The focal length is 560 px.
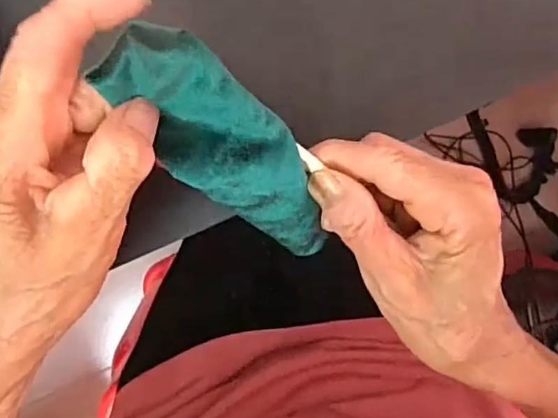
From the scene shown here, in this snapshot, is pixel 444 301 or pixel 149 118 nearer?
pixel 149 118

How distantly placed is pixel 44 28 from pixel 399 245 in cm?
15.8

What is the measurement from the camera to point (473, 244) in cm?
22.8

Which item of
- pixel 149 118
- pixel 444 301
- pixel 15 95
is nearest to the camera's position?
pixel 15 95

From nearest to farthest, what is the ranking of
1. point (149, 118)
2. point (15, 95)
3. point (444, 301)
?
point (15, 95)
point (149, 118)
point (444, 301)

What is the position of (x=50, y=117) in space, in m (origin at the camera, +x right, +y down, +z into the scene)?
(-0.076, -0.032, 0.189)

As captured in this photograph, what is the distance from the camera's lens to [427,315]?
23.5 cm

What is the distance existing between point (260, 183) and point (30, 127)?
8.9cm

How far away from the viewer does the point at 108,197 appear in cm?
18.9

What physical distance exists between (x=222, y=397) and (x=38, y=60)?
291mm

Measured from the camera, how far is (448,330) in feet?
0.769

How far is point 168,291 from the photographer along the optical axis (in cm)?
52.7

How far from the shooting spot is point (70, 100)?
0.643 feet

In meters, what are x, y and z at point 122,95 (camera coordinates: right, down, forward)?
(-0.056, -0.042, 0.199)

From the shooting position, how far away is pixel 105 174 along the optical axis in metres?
0.187

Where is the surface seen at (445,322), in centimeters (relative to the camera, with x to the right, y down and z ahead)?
(6.8, 4.3, 23.3)

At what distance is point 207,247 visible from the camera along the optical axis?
1.761ft

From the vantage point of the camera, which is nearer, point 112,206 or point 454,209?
point 112,206

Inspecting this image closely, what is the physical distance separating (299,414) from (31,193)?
0.829ft

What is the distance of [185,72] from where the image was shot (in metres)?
0.186

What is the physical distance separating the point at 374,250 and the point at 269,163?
0.057 meters

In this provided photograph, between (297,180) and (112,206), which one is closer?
(112,206)

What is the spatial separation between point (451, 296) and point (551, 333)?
51.3 cm
